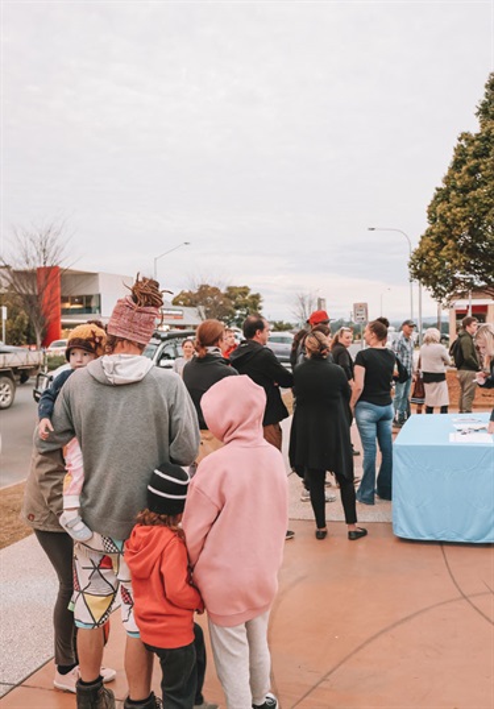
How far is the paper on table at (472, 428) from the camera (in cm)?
573.8
